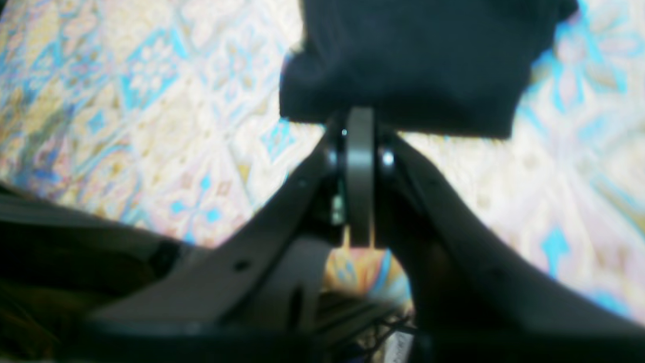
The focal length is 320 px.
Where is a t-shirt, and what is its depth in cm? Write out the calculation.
Position in the image: (423, 27)
Endpoints: (305, 25), (553, 40)
Size in pixels = sqrt((553 - 305)**2 + (40 - 25)**2) = 248 px
True size ~ 18.7 cm
Distance from the camera = focal length * true size / size in pixels = 320 * 18.7 / 248 = 24.1 cm
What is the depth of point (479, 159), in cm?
19.6
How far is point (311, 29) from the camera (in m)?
0.271
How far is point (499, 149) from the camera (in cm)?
19.3
